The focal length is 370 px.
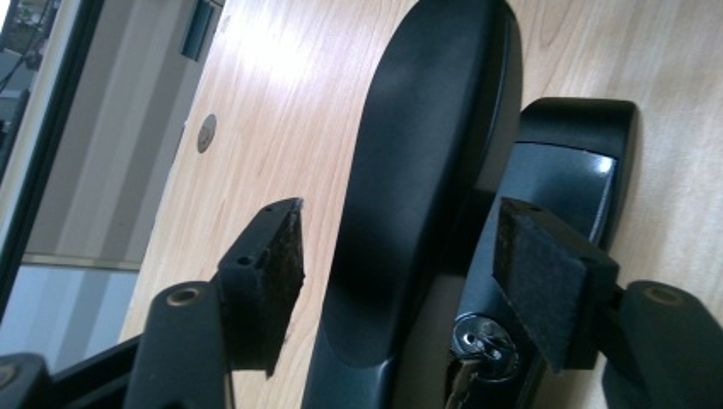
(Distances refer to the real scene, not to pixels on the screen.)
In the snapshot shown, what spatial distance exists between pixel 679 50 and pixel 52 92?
119.2 cm

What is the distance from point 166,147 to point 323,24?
132.2cm

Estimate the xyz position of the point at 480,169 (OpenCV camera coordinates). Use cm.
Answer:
(2.6, -0.8, 8.1)

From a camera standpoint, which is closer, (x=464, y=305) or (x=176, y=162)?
(x=464, y=305)

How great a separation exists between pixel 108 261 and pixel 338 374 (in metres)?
1.52

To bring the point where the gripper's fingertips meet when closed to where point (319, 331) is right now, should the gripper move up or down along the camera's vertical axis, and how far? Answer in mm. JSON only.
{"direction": "down", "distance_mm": 24}

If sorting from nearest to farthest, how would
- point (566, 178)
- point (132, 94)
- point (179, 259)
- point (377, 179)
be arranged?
point (377, 179) < point (566, 178) < point (179, 259) < point (132, 94)

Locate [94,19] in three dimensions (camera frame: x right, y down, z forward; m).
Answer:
(-0.694, -0.479, 0.952)

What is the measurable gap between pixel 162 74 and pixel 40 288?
82.5 centimetres

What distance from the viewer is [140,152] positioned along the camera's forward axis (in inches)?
53.28

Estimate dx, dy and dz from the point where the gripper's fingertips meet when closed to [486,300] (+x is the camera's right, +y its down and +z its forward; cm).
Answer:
(4.2, 3.3, 4.0)

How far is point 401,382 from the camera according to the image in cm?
8.6

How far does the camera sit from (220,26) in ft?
1.62

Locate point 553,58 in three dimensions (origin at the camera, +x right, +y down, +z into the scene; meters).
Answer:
(0.088, -0.067, 0.169)

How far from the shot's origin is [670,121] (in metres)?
0.13

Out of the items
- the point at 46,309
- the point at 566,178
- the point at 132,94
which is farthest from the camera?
the point at 132,94

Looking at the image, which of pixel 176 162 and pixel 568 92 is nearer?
pixel 568 92

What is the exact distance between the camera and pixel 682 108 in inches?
5.20

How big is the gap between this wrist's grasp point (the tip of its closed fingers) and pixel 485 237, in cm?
6.4

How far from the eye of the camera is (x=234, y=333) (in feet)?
0.25

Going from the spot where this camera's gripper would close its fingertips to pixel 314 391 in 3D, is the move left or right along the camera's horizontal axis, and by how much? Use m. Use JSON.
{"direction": "left", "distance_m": 0.021}

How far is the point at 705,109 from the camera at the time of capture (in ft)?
0.42

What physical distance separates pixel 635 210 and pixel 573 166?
0.088ft

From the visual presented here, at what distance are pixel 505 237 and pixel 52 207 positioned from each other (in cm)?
149.4

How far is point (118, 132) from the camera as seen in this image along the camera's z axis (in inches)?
50.78

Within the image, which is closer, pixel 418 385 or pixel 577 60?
pixel 418 385

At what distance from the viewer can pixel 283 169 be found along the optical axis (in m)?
0.31
